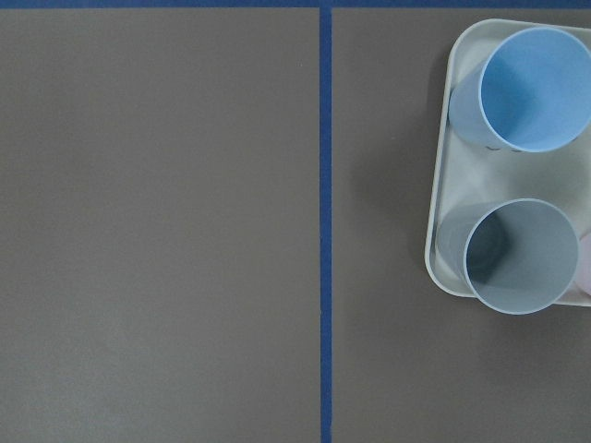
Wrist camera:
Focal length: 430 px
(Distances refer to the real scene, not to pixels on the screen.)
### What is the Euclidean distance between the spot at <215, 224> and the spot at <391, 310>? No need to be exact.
17 cm.

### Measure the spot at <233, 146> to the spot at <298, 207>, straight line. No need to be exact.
7 cm.

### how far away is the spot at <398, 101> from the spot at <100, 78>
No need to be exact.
24 cm.

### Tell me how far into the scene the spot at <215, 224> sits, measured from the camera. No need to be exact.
36 cm.

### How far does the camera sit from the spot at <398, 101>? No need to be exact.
35 cm.

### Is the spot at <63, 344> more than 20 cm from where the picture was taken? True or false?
True.

